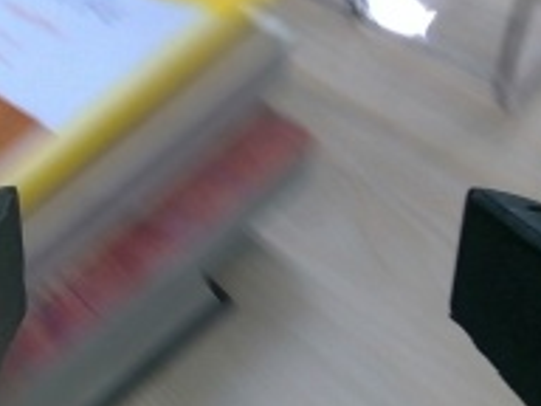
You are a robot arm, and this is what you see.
If you measured straight from point column 18, row 297 to point column 308, row 232 with a ruler, what would you get?
A: 7.5cm
B: 22.8cm
C: 13.1cm
D: 39.7cm
=> C: 13.1cm
What's the length of the vector from point column 508, row 32 to point column 15, row 320?
A: 83.1cm
B: 24.5cm
C: 45.1cm
=> B: 24.5cm
Which is nearer in depth, point column 398, row 387 or point column 308, row 232?
A: point column 308, row 232
B: point column 398, row 387
=> B: point column 398, row 387
How much distance separates the camera from point column 508, row 32?
A: 127.8cm
B: 27.1cm
C: 58.8cm
D: 12.5cm
=> B: 27.1cm
What depth does the camera see point column 21, row 173 at?
A: 6.2cm
B: 1.5cm
C: 12.5cm
D: 3.1cm
=> C: 12.5cm
